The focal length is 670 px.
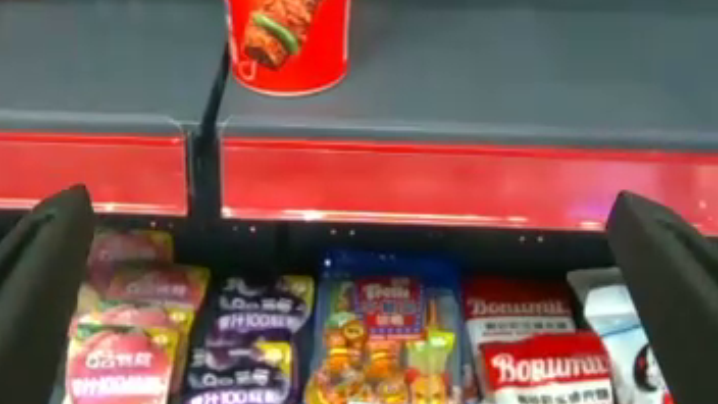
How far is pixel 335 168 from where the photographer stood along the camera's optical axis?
330mm

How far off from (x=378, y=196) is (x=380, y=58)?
0.319 feet

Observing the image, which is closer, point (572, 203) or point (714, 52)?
point (572, 203)

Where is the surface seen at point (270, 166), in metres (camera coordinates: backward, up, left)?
(-0.330, 0.017, 0.044)

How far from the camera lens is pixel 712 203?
1.118 ft

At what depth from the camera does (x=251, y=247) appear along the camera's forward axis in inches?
31.03

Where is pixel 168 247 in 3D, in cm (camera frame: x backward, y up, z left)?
(-79.5, -5.6, 23.1)

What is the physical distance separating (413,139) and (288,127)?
0.200 ft

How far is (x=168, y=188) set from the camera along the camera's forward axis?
0.33 meters

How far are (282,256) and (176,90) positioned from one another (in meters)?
0.44

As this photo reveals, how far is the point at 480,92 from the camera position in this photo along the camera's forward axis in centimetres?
36.3

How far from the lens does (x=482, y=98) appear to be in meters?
0.36

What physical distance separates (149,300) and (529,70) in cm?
51.0

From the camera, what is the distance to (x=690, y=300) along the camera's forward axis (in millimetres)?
105

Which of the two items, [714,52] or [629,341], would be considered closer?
[714,52]

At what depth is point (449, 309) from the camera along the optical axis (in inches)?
29.00

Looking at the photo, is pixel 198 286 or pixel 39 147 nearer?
pixel 39 147

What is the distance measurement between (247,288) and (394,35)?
42.3cm

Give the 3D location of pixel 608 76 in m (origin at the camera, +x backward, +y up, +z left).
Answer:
(-0.384, 0.068, -0.136)

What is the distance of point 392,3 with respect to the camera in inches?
17.71

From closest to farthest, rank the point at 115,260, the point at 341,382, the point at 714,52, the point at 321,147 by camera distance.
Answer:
the point at 321,147 → the point at 714,52 → the point at 341,382 → the point at 115,260

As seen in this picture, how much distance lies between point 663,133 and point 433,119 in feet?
0.36

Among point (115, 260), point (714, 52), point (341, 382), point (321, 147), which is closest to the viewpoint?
point (321, 147)
